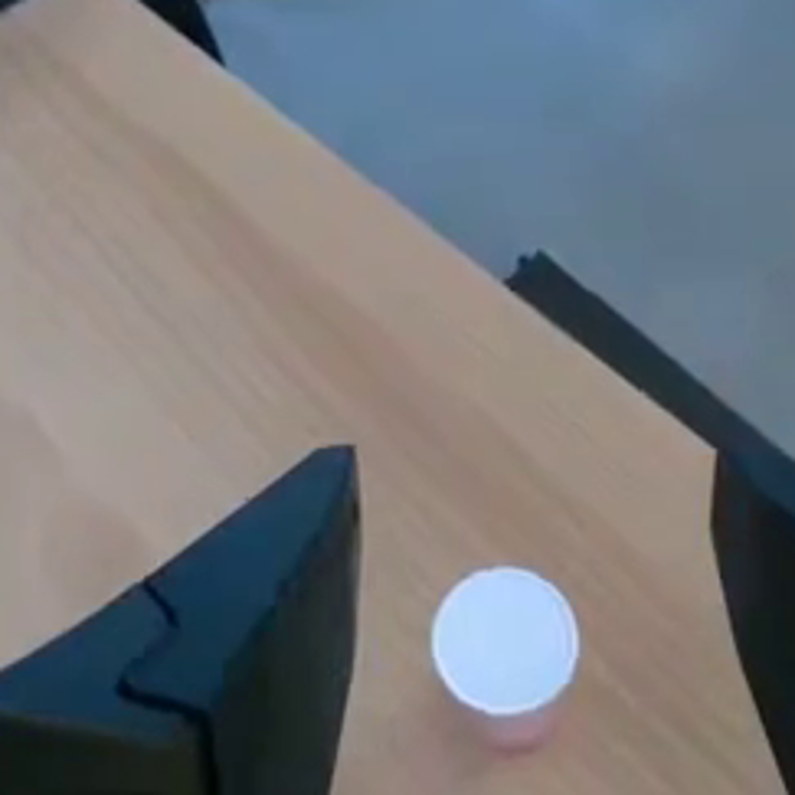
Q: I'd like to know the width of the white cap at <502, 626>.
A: approximately 2.6cm
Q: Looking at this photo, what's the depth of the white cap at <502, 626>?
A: approximately 19.0cm
